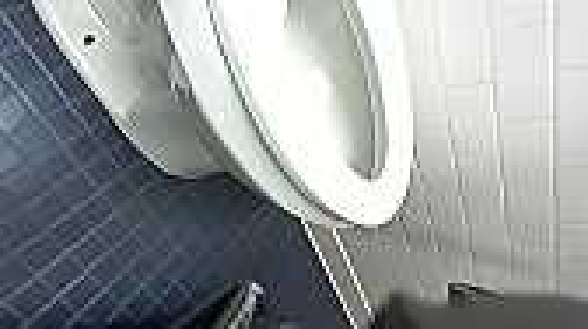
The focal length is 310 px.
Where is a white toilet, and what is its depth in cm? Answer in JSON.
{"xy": [253, 85], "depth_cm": 29.0}
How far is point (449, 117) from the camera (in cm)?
57.8
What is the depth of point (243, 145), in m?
0.33
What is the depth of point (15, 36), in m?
0.49
